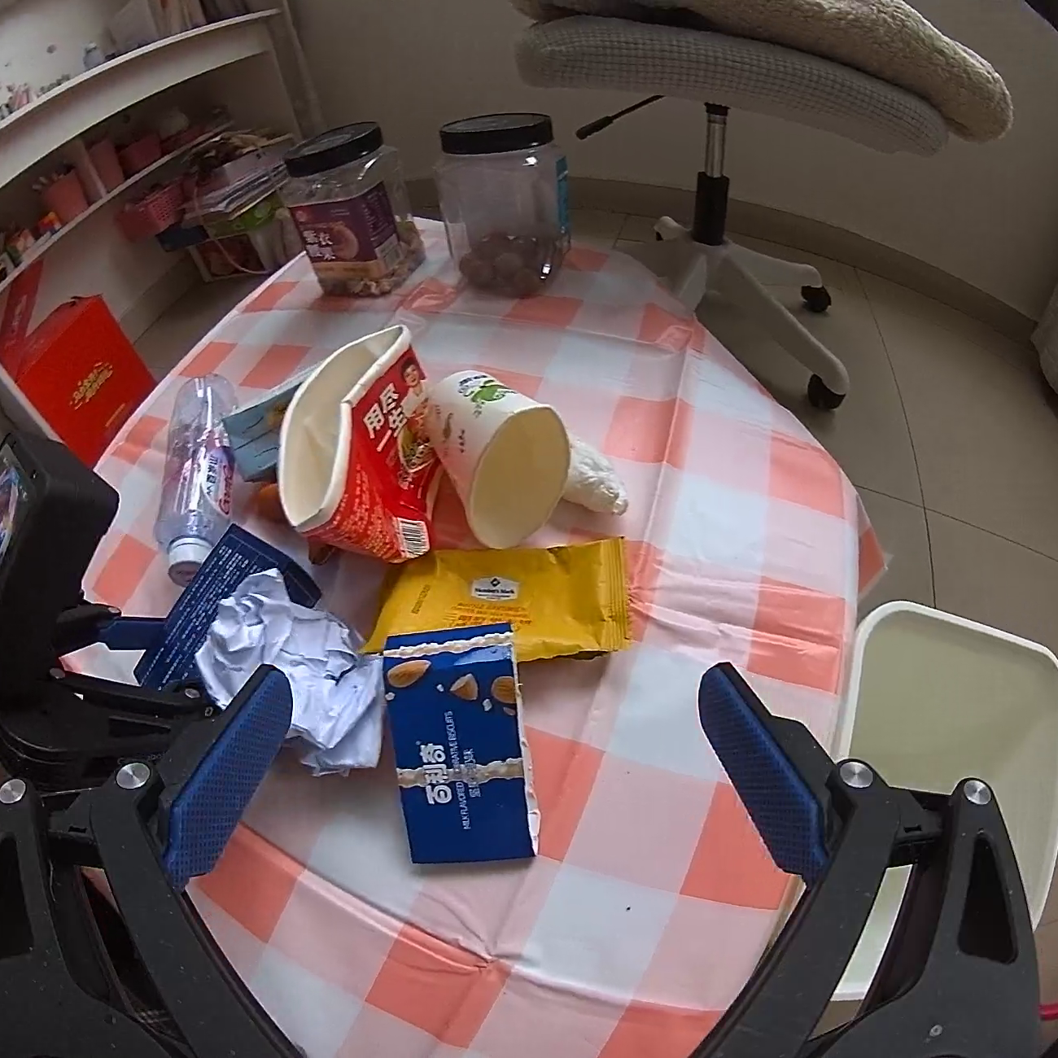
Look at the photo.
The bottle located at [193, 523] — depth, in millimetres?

Approximately 267 mm.

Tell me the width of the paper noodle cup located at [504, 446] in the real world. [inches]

Just about 2.4 in.

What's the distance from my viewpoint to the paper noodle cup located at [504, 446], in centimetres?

I'd say 22.9 cm.

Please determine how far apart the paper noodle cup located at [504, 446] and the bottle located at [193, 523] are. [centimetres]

I'd say 19.6 cm.

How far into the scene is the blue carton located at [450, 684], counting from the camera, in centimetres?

Somewhere near 19.7 cm.

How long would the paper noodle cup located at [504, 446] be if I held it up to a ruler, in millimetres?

About 93 mm.

